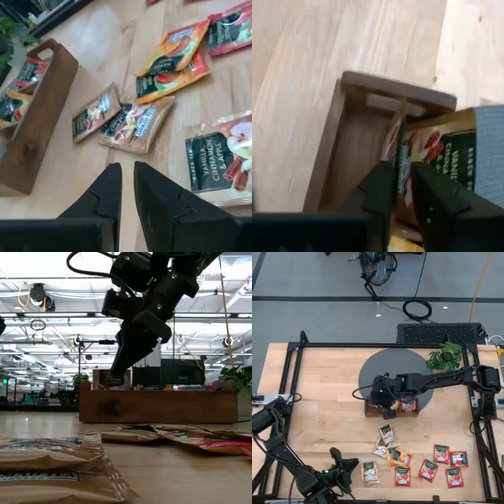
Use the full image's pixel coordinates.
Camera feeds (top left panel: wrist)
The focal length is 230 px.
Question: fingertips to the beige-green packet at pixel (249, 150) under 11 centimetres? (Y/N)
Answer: Y

